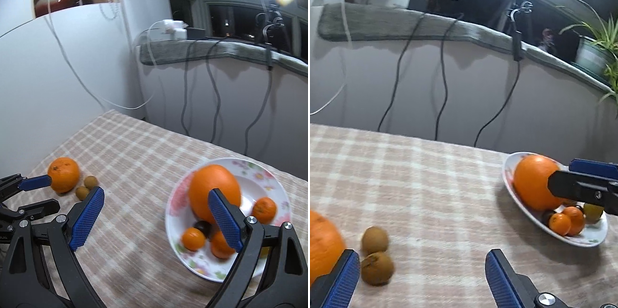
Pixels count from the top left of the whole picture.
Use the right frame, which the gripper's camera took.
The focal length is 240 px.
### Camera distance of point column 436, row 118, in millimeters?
Estimated at 550 millimeters.

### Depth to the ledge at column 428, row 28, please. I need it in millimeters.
Estimated at 424 millimeters.

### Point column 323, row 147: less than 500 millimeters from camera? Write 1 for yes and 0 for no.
1

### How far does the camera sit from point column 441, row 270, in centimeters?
It's 18.7 centimeters away.

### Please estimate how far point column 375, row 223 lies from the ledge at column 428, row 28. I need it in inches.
The distance is about 15.4 inches.

